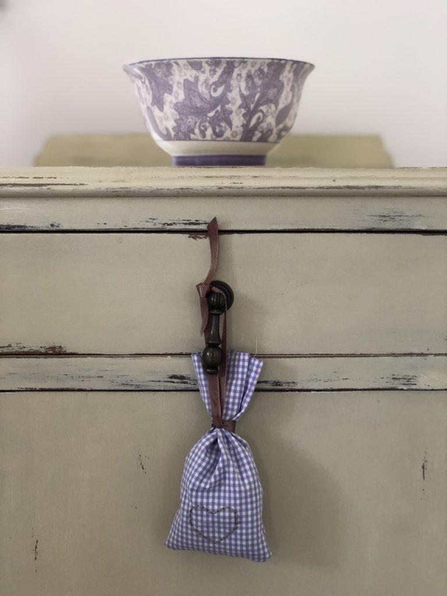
**Straight-line distance, the bowl rim located at (220, 57) to the checked fabric bag located at (223, 458)? Round it. Spell it out.**
Thirteen inches

**depth from camera for the purple patterned bowl located at (218, 106)
Round it. Spell it out.**
Twenty-nine inches

**Report the point-to-point distance between the bowl foot located at (219, 159) and the stitched heart located at (213, 522). Round it. Spell it out.**
Twelve inches

**Quick one: depth of the bowl foot? Round it. Spell it out.**
Thirty inches

**I'm checking: the brown leather loop located at (221, 375) further than 54 inches from the camera?**
No

